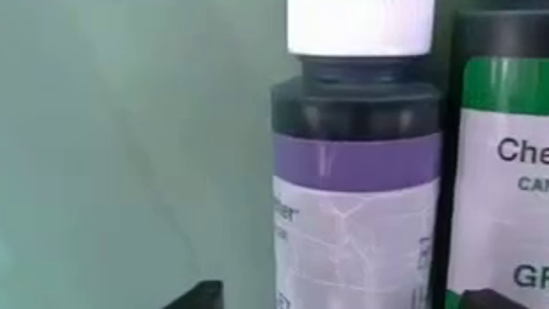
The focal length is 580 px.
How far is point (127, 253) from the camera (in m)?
0.156
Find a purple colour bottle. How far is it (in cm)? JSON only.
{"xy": [356, 112], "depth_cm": 10.4}
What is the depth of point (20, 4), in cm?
13.8
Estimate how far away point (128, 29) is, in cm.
13.7
